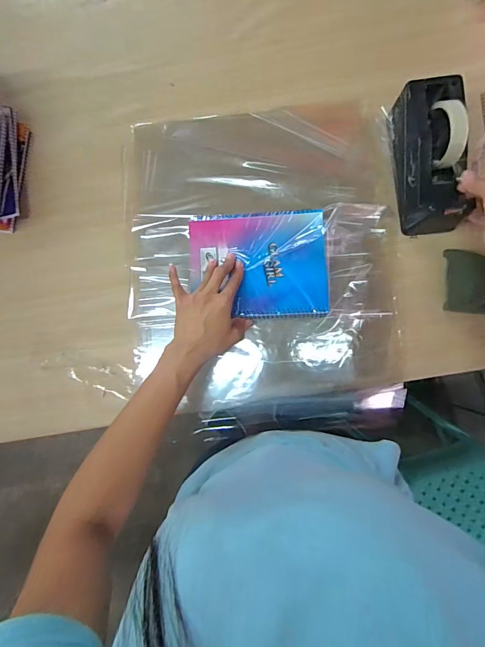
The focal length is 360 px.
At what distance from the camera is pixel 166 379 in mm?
432

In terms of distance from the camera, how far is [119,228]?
617 mm

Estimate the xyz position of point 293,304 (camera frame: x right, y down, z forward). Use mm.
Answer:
(73, -30, 533)

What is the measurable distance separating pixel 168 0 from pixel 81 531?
0.838 metres

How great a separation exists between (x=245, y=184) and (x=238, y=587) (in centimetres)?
56.3

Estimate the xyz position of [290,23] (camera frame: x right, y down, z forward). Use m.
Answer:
(0.087, -0.541, 0.618)

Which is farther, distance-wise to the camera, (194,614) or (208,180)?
(208,180)

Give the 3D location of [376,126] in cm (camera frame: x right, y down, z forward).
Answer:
(22.1, -33.0, 59.2)

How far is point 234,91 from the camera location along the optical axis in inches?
24.24

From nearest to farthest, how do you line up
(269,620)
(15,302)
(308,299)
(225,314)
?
(269,620) < (225,314) < (308,299) < (15,302)

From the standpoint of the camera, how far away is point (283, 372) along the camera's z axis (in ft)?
2.058

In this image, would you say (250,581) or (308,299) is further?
(308,299)

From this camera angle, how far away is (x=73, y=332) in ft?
2.052

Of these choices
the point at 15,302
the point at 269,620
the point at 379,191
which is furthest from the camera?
the point at 15,302

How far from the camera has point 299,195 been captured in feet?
1.996

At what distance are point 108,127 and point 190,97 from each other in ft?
0.516

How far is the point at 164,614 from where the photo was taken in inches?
8.10

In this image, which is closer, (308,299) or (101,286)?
(308,299)

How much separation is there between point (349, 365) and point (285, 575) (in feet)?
1.415

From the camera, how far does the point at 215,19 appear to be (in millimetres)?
619

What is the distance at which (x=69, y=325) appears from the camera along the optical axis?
0.628m

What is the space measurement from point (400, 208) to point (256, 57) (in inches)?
14.57

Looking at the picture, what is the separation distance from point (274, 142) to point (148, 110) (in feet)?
0.774
